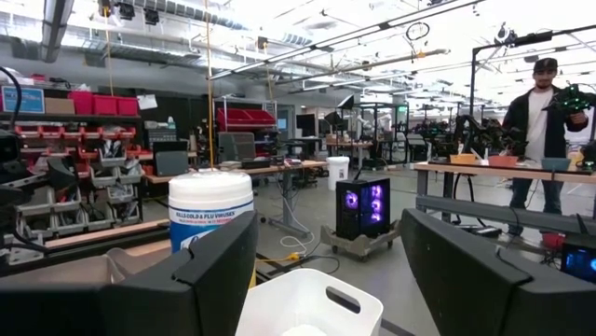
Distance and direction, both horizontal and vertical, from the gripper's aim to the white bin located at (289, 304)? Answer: Left: 0.024 m; down: 0.243 m.
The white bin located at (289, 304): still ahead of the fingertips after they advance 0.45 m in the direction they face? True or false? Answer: False.
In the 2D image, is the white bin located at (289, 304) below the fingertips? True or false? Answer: True.
